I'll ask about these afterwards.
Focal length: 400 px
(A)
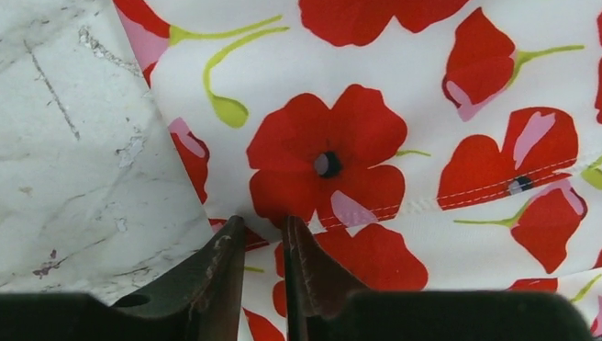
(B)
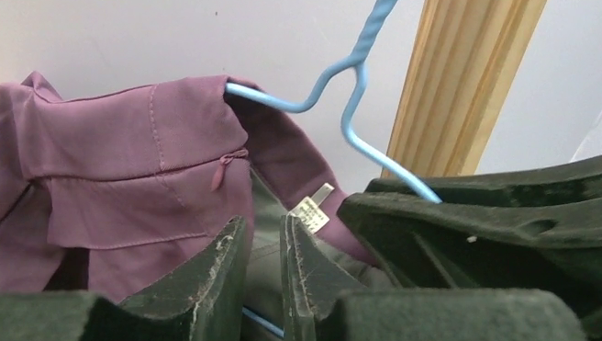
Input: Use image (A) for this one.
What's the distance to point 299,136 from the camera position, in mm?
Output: roughly 134 mm
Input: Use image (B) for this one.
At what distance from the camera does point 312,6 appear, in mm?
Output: roughly 304 mm
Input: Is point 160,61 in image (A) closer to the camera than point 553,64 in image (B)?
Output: yes
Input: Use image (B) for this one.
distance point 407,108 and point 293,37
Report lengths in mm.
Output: roughly 139 mm
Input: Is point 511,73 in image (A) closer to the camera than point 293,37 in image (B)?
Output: yes
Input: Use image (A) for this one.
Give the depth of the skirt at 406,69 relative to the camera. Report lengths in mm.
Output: roughly 130 mm
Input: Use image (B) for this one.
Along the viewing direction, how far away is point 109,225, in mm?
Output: roughly 208 mm
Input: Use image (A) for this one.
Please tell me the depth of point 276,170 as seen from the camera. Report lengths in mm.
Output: roughly 139 mm
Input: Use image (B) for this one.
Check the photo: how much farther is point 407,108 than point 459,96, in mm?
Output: roughly 28 mm
